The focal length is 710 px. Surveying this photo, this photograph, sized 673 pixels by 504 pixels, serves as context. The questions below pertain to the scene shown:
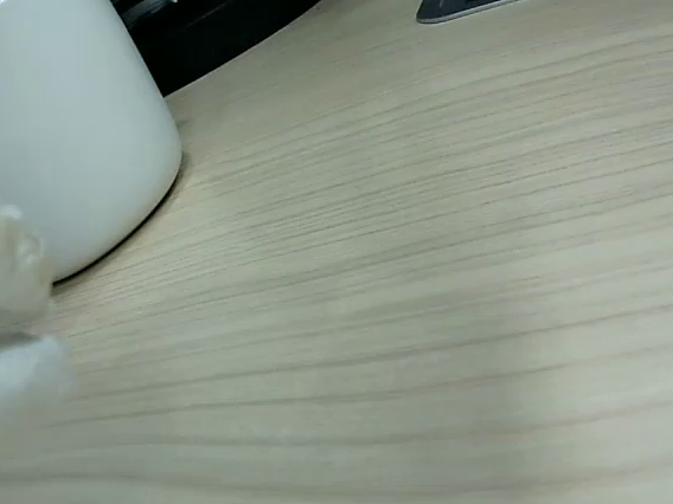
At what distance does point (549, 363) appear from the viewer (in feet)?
0.297

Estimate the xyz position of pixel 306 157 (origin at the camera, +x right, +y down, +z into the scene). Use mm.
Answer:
(-8, -25, 185)

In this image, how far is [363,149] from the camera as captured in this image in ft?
0.565

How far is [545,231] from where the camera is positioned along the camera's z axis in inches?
4.46

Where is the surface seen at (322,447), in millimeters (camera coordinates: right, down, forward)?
(-2, 28, 99)

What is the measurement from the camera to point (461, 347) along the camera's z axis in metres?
0.102

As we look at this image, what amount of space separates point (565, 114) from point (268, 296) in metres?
0.073

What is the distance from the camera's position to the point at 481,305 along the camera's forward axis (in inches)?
4.20

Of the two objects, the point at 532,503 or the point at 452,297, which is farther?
the point at 452,297

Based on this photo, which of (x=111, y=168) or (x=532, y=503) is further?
(x=111, y=168)

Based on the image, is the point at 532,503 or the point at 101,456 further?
the point at 101,456

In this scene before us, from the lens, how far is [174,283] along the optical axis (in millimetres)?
164

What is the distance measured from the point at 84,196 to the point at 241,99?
96 millimetres

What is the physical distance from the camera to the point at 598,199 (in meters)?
0.112

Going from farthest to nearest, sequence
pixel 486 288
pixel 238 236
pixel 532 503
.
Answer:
pixel 238 236
pixel 486 288
pixel 532 503

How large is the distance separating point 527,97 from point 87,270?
135mm

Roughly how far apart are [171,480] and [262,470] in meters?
0.019

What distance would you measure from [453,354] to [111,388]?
77 mm

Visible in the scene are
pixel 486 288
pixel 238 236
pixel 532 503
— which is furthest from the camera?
pixel 238 236

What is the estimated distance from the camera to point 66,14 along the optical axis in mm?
163

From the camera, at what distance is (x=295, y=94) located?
235mm

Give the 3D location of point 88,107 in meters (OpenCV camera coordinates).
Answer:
(-0.069, -0.040, 0.178)

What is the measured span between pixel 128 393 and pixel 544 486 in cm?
8.9
